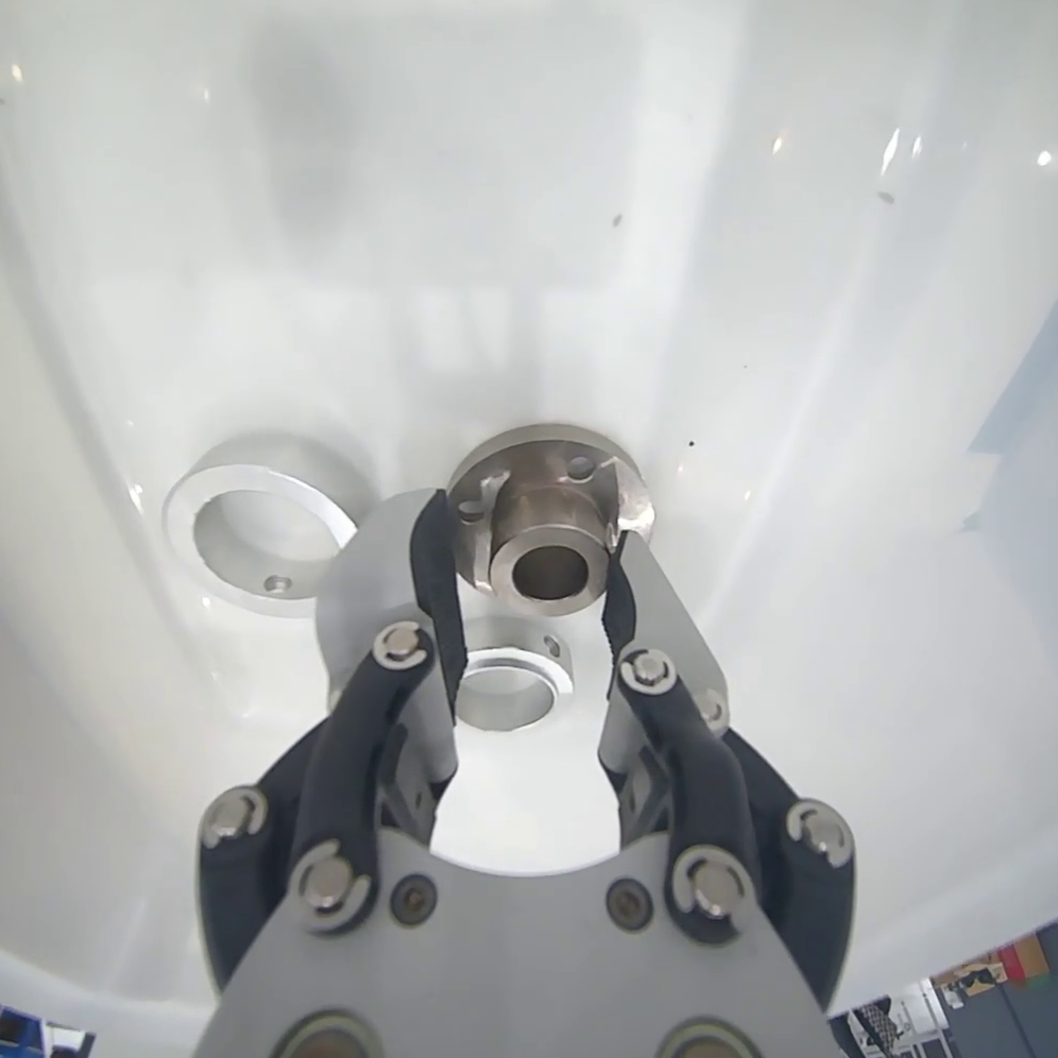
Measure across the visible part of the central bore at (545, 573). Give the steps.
Real size ≈ 1.9 cm
Edges: (512, 573), (589, 573)
Size in the image = 589 - 512 = 77 px
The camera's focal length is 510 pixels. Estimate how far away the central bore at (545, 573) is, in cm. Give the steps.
Depth = focal length × real size / size in the image = 510 × 1.9 / 77 = 12.6 cm
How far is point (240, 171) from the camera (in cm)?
9.1
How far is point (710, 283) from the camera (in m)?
0.10
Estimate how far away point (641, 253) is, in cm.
10.1
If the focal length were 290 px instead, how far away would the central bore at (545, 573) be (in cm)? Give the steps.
Depth = focal length × real size / size in the image = 290 × 1.9 / 77 = 7.2 cm
